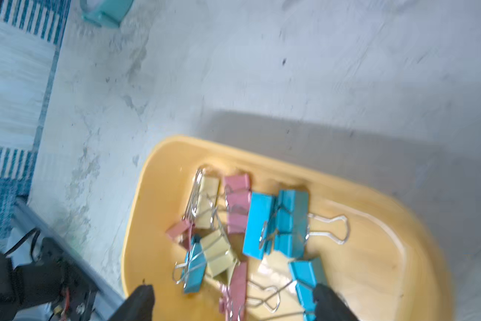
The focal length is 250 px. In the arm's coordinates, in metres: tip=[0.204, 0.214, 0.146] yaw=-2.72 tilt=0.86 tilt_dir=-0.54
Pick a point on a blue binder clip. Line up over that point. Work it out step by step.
Blue binder clip: pixel (307, 269)
Going straight down, the gripper lands at: (326, 257)
Offset right in the image ≈ -0.010 m
Offset up in the image ≈ -0.007 m
Image right, in the arm's axes = (cos(yaw), sin(yaw)) = (cos(-2.72), sin(-2.72)) = (-0.912, -0.409)
Image up, in the arm's axes = (-sin(yaw), cos(yaw)) = (0.409, -0.912)
Move = offset right × image right + offset up × image up = -0.010 × (-0.912, -0.409) + (-0.007) × (0.409, -0.912) = (0.006, 0.010) m
New position = tip + move = (0.204, 0.214) + (0.006, 0.010) = (0.210, 0.224) m
Length of the move = √(0.006² + 0.010²) = 0.012 m
Lined up already (within 0.02 m)? 0.012 < 0.02, so yes
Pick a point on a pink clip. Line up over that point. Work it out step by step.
Pink clip: pixel (238, 195)
Going straight down, the gripper lands at: (326, 257)
Offset right in the image ≈ -0.074 m
Offset up in the image ≈ 0.050 m
Image right, in the arm's axes = (cos(yaw), sin(yaw)) = (cos(-2.72), sin(-2.72)) = (-0.912, -0.409)
Image up, in the arm's axes = (-sin(yaw), cos(yaw)) = (0.409, -0.912)
Move = offset right × image right + offset up × image up = -0.074 × (-0.912, -0.409) + 0.050 × (0.409, -0.912) = (0.088, -0.015) m
New position = tip + move = (0.204, 0.214) + (0.088, -0.015) = (0.292, 0.199) m
Length of the move = √(0.088² + (-0.015)²) = 0.089 m
Lined up already (within 0.02 m)? 0.089 ≥ 0.02, so no
